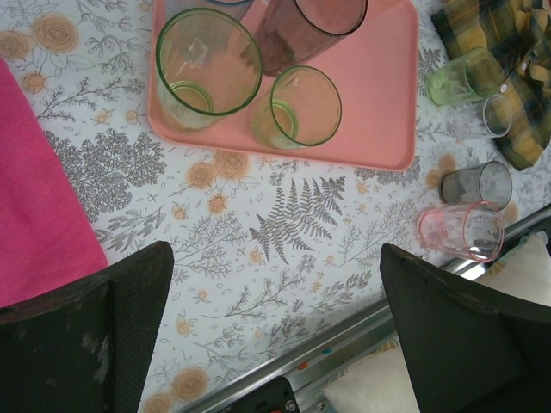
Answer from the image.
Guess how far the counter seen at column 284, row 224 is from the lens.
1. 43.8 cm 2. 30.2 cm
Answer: 1. 43.8 cm
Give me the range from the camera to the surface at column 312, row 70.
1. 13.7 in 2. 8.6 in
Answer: 1. 13.7 in
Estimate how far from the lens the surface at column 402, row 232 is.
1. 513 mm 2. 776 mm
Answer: 1. 513 mm
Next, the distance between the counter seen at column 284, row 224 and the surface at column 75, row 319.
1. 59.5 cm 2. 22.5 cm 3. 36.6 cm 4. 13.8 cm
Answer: 3. 36.6 cm
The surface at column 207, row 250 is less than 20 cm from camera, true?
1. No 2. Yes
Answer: 1. No
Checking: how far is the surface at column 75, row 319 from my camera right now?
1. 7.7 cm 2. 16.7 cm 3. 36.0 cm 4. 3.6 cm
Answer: 1. 7.7 cm
